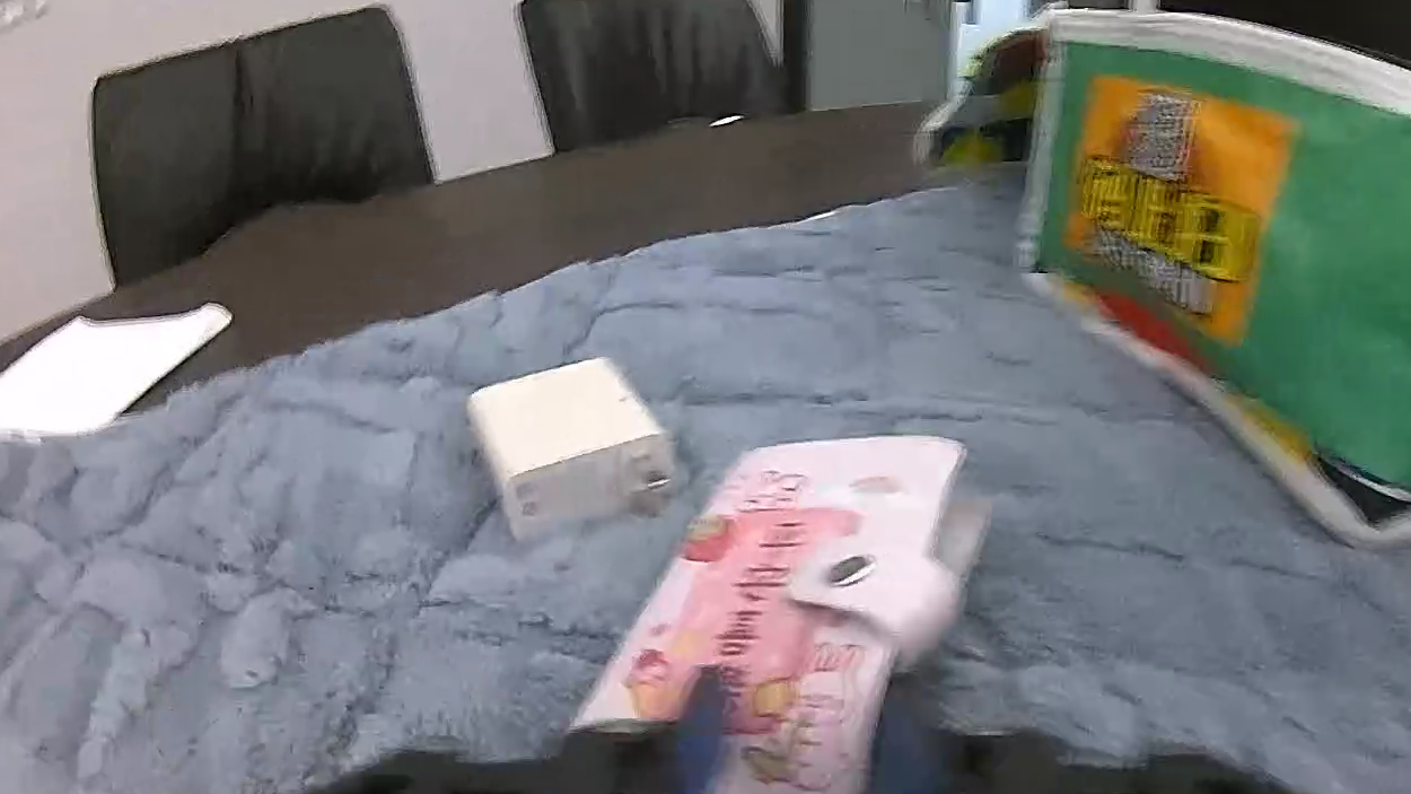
Q: Left or right: which way does the white charger block seen at 569,447 travel to reach the green fabric bag seen at 1366,255 in this shot?
A: right
Q: Is the gripper opening of 2 centimeters too narrow to fit around the white charger block seen at 569,447?
A: yes
Q: in the photo, does the white charger block seen at 569,447 have to go down or up to get to the green fabric bag seen at 1366,255?
A: up
